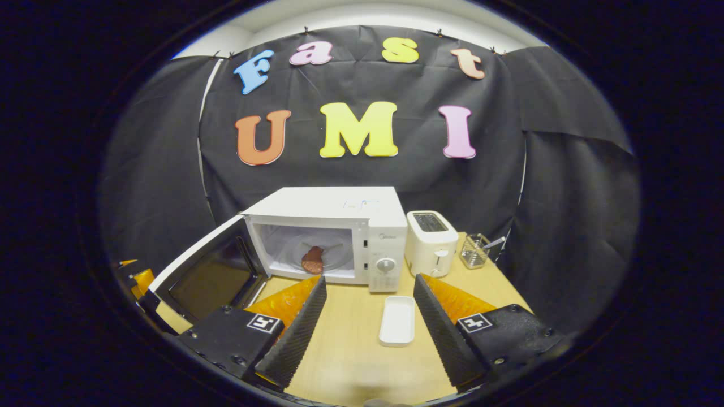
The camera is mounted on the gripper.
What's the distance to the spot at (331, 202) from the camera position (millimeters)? Maybe 489mm.
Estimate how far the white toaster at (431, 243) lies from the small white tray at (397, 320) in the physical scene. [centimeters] They're about 24cm apart.
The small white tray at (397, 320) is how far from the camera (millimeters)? Maybe 340mm.
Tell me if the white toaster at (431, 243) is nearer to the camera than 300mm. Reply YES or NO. NO
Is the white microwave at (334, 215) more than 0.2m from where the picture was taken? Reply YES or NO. YES
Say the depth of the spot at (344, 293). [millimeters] The spot at (344, 293) sits about 453mm away.
